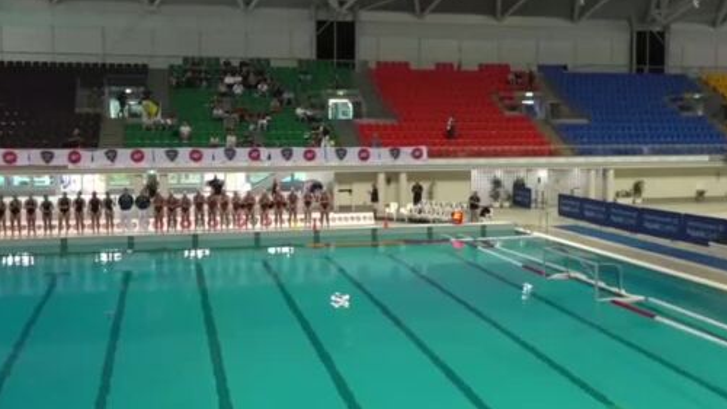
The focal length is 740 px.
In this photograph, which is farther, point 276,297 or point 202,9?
point 202,9

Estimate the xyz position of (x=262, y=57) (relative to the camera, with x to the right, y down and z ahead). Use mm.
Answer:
(-3929, -5711, 28713)

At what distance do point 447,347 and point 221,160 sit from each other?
13630 mm

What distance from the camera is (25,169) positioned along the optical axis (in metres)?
20.5

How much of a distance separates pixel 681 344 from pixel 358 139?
16297 millimetres

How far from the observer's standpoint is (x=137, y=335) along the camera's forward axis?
33.2 feet

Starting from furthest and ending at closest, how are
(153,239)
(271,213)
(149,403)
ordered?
1. (271,213)
2. (153,239)
3. (149,403)

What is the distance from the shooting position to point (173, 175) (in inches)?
1000

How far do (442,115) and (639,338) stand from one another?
1787 centimetres

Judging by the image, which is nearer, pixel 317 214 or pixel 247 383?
pixel 247 383

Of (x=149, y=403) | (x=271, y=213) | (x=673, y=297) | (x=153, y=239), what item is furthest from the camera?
(x=271, y=213)

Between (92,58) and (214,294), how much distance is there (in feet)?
58.6

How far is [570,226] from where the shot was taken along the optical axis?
65.9ft

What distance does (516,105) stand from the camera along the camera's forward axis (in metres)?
28.5

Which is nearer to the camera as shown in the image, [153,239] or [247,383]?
[247,383]

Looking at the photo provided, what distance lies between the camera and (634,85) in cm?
3056

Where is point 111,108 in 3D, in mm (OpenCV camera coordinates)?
(-8580, -3266, 25174)

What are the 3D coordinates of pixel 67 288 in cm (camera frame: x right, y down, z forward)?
(-524, 149, 1320)

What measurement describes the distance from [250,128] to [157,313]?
1387 centimetres

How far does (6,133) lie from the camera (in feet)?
73.7

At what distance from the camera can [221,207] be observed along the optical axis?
63.9ft

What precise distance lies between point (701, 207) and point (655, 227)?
25.3 feet

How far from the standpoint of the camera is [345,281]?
13820 millimetres
